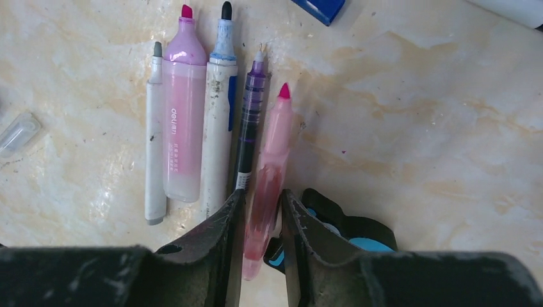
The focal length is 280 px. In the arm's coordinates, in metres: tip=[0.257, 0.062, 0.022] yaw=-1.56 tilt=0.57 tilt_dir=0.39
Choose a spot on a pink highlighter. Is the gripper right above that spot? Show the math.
Pink highlighter: pixel (272, 164)
Where the gripper would land: (264, 193)
Error right in the image ≈ 0.005 m
Error up in the image ≈ 0.019 m
Image right, in the arm's axes = (cos(yaw), sin(yaw)) = (cos(-1.56), sin(-1.56)) = (0.011, -1.000)
Image up, in the arm's axes = (-sin(yaw), cos(yaw)) = (1.000, 0.011)
Move = error right * image right + error up * image up = 0.005 * (0.011, -1.000) + 0.019 * (1.000, 0.011) = (0.019, -0.005) m
New position = tip + move = (0.257, 0.062) + (0.019, -0.005) = (0.276, 0.057) m
Distance to move = sqrt(0.019^2 + (-0.005)^2) = 0.01965 m
Lined up (within 0.02 m)? 0.01965 < 0.02, so yes
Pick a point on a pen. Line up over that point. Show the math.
Pen: pixel (221, 77)
Where the gripper would land: (264, 193)
Error right in the image ≈ -0.019 m
Error up in the image ≈ 0.061 m
Image right, in the arm's axes = (cos(yaw), sin(yaw)) = (cos(-1.56), sin(-1.56)) = (0.011, -1.000)
Image up, in the arm's axes = (-sin(yaw), cos(yaw)) = (1.000, 0.011)
Move = error right * image right + error up * image up = -0.019 * (0.011, -1.000) + 0.061 * (1.000, 0.011) = (0.061, 0.020) m
New position = tip + move = (0.257, 0.062) + (0.061, 0.020) = (0.318, 0.082) m
Distance to move = sqrt(0.061^2 + 0.020^2) = 0.064 m
Lined up before the move (within 0.02 m)? 0.064 >= 0.02, so no
